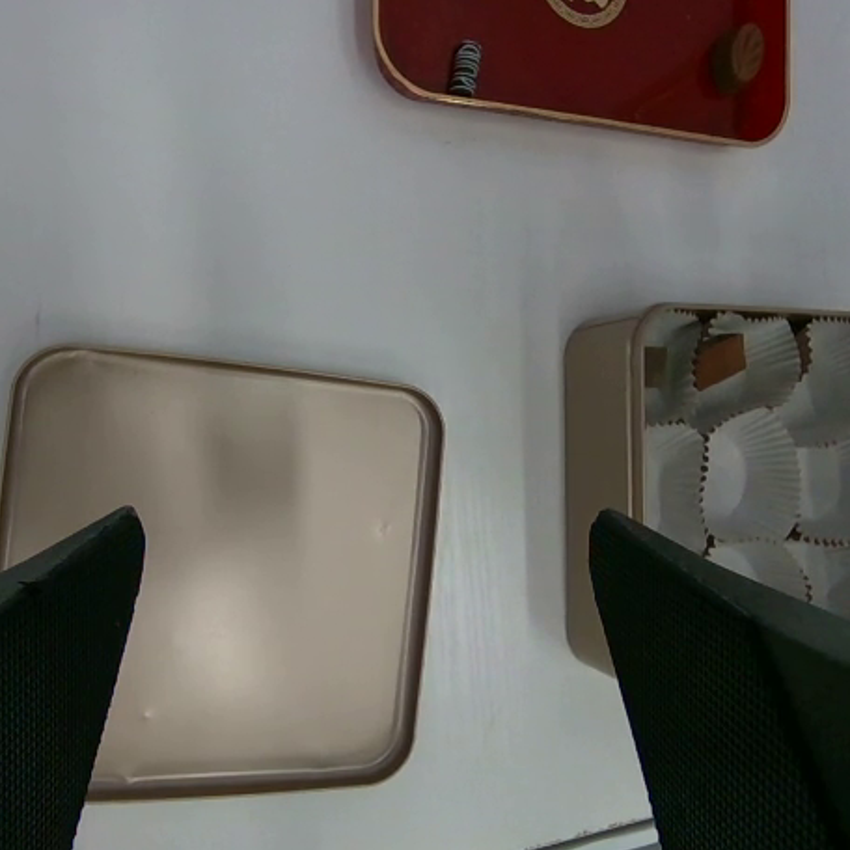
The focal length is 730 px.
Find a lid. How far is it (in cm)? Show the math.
Position in the image: (224, 569)
Edges: (192, 796), (230, 363)
Size in pixels = √((230 − 192)² + (796 − 363)²) = 435 px
Physical size ≈ 19.0 cm
Depth = focal length × physical size ÷ size in pixels = 730 × 19.0 ÷ 435 = 31.9 cm
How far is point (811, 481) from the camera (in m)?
0.401
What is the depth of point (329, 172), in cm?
33.5
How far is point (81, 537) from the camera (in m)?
0.128
